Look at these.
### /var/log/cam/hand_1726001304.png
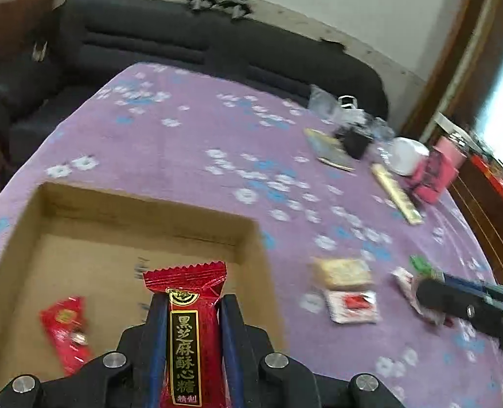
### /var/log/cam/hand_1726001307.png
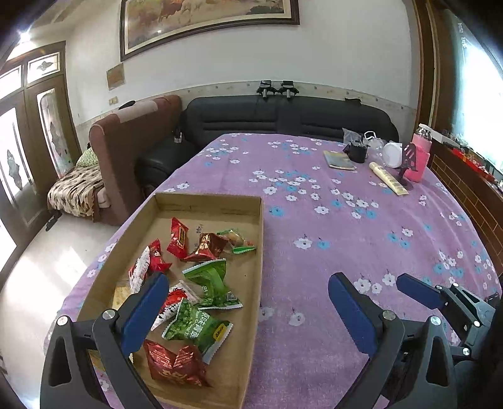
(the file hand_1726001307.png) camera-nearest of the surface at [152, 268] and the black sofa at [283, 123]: The surface at [152, 268]
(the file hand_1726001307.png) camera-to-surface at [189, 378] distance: 12 centimetres
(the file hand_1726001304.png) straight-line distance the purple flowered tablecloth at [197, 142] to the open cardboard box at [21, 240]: 28 centimetres
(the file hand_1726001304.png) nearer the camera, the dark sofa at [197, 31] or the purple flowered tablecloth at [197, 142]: The purple flowered tablecloth
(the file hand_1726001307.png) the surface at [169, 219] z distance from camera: 33 centimetres
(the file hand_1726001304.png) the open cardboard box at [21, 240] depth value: 18 centimetres
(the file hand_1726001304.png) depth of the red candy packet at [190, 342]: 10 centimetres
